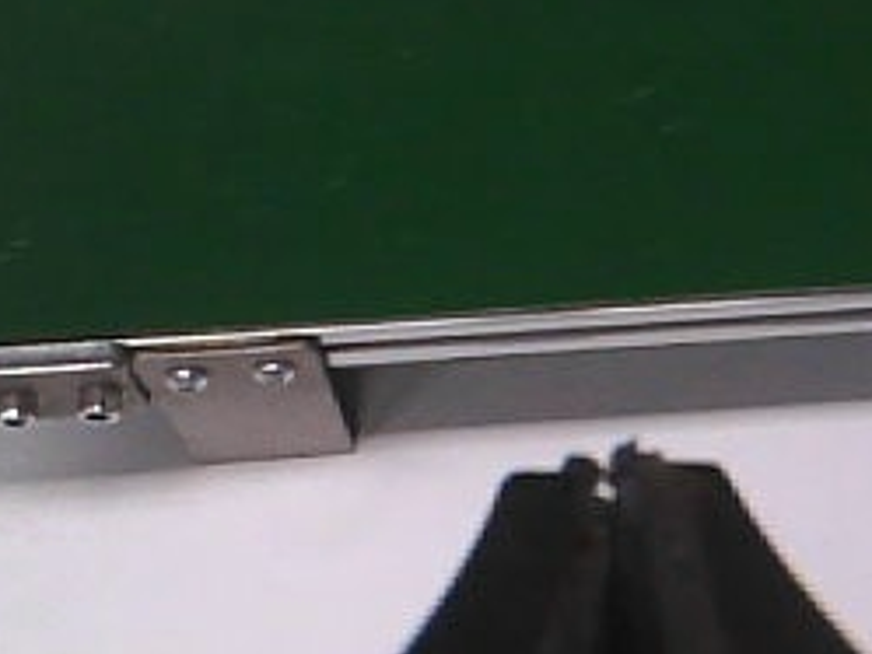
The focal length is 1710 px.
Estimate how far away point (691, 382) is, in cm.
37.6
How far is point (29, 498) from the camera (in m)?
0.362
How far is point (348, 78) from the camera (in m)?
0.327
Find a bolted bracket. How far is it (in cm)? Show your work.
Pixel: (236, 403)
Endpoints: (152, 400), (337, 400)
Apparent span = 337 − 152 = 185 px
True span ≈ 3.5 cm
Depth = focal length × true span / apparent span = 1710 × 3.5 / 185 = 32.4 cm
